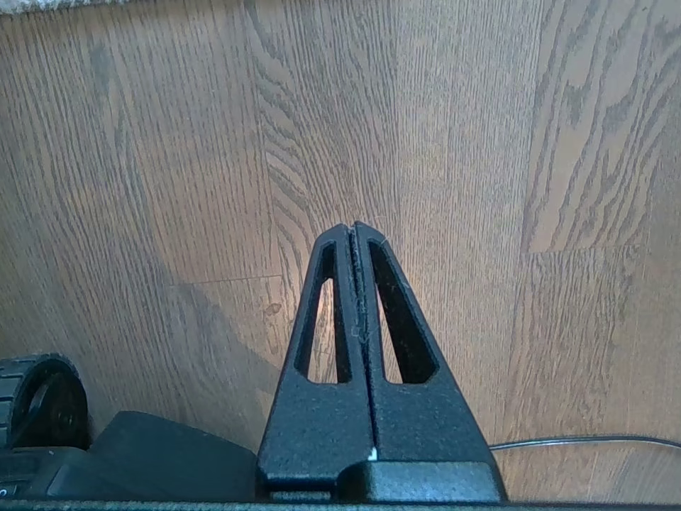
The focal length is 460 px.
When you look at this photo, can you tell me which of the two, the spot at pixel column 167, row 458 or the spot at pixel column 8, row 429, is positioned farther away from the camera that took it?
(A) the spot at pixel column 167, row 458 (B) the spot at pixel column 8, row 429
(A)
How far from the floor at column 141, row 177 is the spot at pixel column 396, row 52?
(A) 10.6 inches (B) 4.3 inches (C) 6.8 inches
(A)
how far away is the floor at column 141, row 177 from the camera in this shot
(A) 17.3 inches (B) 37.4 inches (C) 3.7 inches (D) 8.0 inches
(A)
From this vantage point, how far off is the spot at pixel column 547, row 472?
(A) 9.7 inches (B) 6.2 inches (C) 15.3 inches (D) 24.1 inches
(D)
Straight-line distance, the spot at pixel column 89, row 426 to the spot at pixel column 543, row 241?
(A) 11.5 inches (B) 22.8 inches
(B)
Does the spot at pixel column 89, row 426 appear deeper in the image than the spot at pixel column 396, row 52?
(A) Yes (B) No
(A)
